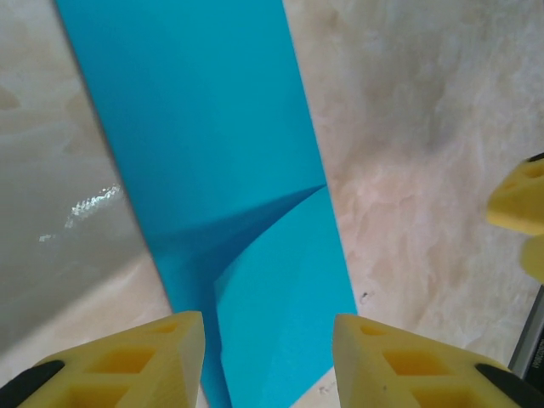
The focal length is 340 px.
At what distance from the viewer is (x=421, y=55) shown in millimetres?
227

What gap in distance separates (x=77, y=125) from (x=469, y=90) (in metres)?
0.292

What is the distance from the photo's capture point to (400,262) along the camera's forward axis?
0.215 metres

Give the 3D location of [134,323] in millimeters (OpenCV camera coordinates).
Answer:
(-46, 41, 116)

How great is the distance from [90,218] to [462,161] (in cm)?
27.1

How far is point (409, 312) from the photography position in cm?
22.3

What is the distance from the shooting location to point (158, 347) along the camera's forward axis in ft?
0.232

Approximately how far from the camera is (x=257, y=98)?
0.146m

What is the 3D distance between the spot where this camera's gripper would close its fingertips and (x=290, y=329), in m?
0.071

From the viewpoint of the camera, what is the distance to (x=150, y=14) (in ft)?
0.384

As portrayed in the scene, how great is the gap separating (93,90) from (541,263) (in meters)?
0.161

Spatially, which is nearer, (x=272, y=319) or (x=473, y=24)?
(x=272, y=319)

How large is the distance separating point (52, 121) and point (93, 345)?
6.9 centimetres

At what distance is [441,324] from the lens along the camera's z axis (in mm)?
251

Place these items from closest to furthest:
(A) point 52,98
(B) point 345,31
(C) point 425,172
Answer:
(A) point 52,98, (B) point 345,31, (C) point 425,172

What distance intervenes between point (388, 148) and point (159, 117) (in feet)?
0.468

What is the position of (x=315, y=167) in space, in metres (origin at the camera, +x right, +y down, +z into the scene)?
(0.025, -0.020, 0.168)

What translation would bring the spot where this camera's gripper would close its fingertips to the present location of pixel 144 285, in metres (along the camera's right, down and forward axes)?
(-0.044, -0.007, 0.024)

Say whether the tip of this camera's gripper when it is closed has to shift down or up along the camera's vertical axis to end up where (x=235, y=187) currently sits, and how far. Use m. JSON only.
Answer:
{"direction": "up", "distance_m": 0.042}

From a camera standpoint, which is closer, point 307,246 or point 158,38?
point 158,38

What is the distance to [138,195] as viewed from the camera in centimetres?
11.6

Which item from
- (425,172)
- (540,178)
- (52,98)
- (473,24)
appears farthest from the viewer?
(473,24)

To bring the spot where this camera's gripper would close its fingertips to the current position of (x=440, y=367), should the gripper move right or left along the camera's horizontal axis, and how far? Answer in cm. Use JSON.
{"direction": "right", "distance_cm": 3.4}

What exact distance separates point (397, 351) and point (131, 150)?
3.92 inches

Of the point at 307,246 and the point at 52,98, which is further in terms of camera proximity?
the point at 307,246

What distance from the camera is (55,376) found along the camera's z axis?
5.9cm

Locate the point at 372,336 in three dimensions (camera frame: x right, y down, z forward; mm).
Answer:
(24, 30, 76)
